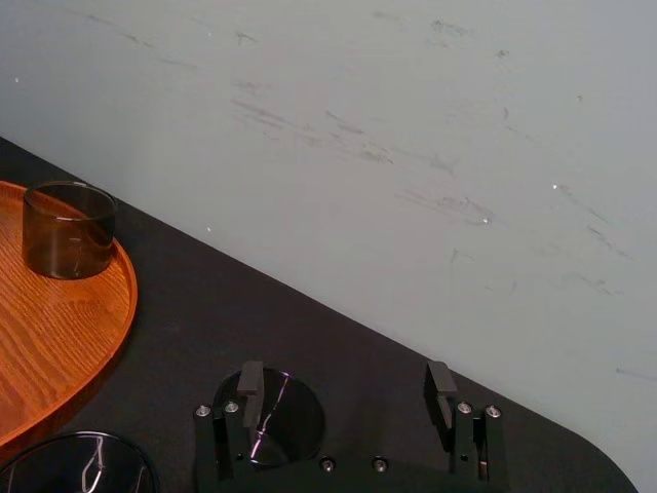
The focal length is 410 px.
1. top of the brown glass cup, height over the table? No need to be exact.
around 60 mm
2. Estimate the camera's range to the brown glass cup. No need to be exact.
around 311 mm
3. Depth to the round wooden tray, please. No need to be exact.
around 279 mm
